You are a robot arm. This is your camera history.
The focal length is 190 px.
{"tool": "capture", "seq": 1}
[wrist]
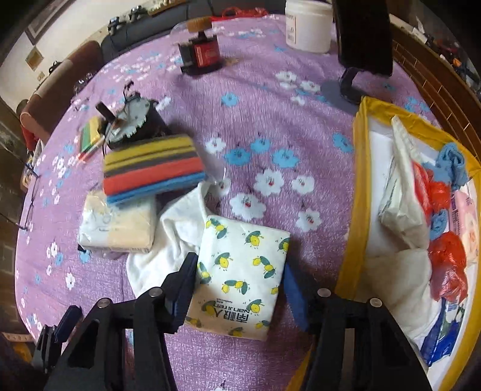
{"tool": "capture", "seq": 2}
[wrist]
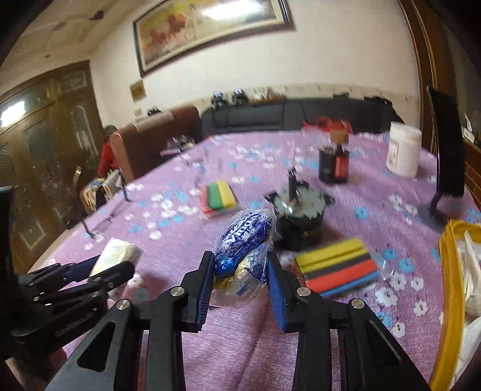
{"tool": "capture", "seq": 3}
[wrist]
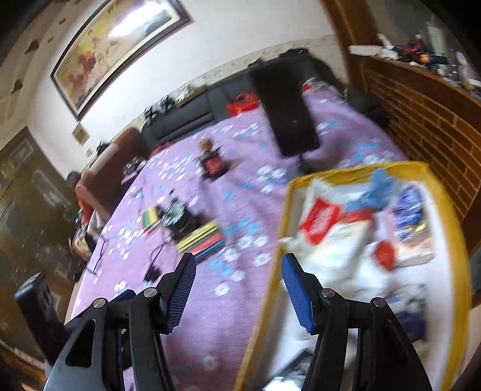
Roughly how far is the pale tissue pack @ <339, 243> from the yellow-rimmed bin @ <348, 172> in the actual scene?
5.1 inches
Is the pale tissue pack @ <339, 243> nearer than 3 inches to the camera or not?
nope
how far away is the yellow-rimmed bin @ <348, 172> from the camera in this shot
9.0 inches
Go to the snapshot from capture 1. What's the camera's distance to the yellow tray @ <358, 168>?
5.0 inches
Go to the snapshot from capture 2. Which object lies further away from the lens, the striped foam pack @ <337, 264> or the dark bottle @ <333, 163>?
the dark bottle
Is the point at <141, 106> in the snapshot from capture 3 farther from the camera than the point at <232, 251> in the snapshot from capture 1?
yep
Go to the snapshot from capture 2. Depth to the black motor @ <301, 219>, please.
6.8 inches
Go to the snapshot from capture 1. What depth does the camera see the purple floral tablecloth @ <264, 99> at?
7.1 inches
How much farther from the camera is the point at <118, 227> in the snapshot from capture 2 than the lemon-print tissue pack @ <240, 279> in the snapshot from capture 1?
7.9 inches
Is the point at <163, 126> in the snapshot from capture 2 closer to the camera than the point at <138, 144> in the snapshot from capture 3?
yep
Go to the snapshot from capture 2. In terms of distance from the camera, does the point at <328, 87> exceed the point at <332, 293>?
yep
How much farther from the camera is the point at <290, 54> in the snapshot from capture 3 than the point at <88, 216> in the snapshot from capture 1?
39.0 inches
